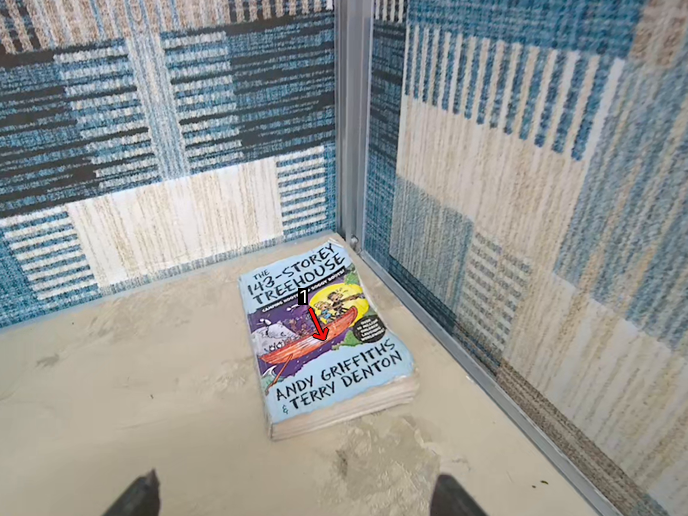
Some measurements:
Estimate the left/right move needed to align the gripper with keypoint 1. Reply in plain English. The lateral move that lines the hand up with keypoint 1 is 3.1 centimeters right.
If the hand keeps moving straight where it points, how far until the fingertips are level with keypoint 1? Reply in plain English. Measured along the approach axis, the fingertips are short of keypoint 1 by 25.0 centimeters.
